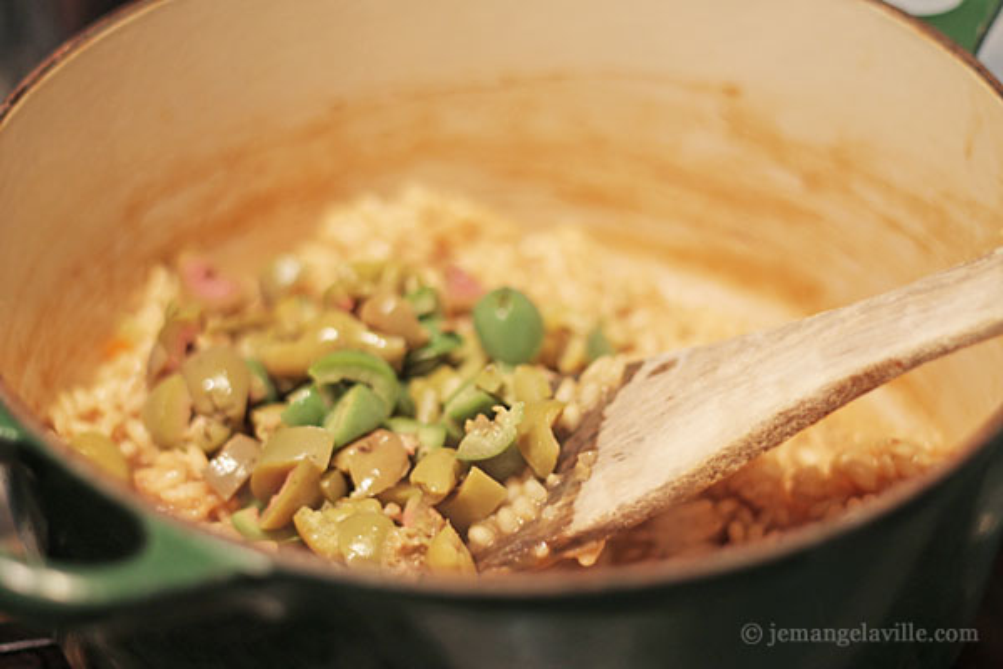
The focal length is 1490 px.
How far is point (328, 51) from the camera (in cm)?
33.9
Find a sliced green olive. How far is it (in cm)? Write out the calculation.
Position in the image: (326, 343)
Edge pixels: (256, 353), (402, 338)
Size in pixels = √((402 - 256)² + (353 - 338)²) = 147 px
True size ≈ 3.1 cm
Depth = focal length · true size / size in pixels = 1490 · 3.1 / 147 = 31.4 cm
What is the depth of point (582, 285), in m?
0.35
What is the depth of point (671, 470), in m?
0.27
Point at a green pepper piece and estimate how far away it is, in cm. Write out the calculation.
Position in the image: (358, 373)
Edge pixels: (313, 363), (400, 385)
Size in pixels = √((400 - 313)² + (385 - 363)²) = 90 px
True size ≈ 1.8 cm
Depth = focal length · true size / size in pixels = 1490 · 1.8 / 90 = 29.8 cm
